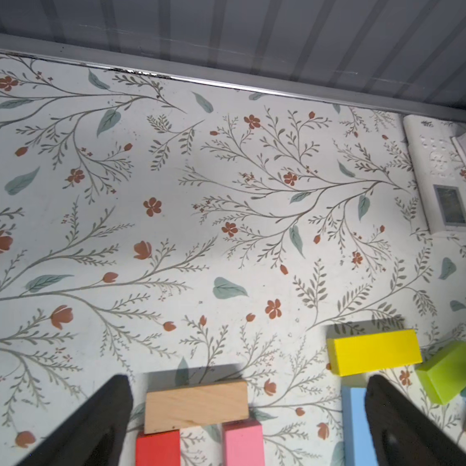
**what depth is the lime green rectangular wooden block at (447, 373) at
Give it in m. Answer in JSON.**
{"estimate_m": 0.267}

**Which way, and how far, should the hand shift sideways to be centered on the yellow rectangular wooden block at (383, 350) in m? Answer in JSON. Use signs: + is right.**
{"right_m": 0.126}

**From the jaws, how far left or right is the lime green rectangular wooden block at (447, 373) in m? Answer in JSON. Count right as positive.**
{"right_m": 0.192}

**The yellow rectangular wooden block at (383, 350) — how far ahead of the fingertips along the approach axis in m? Answer in JSON.**
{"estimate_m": 0.119}

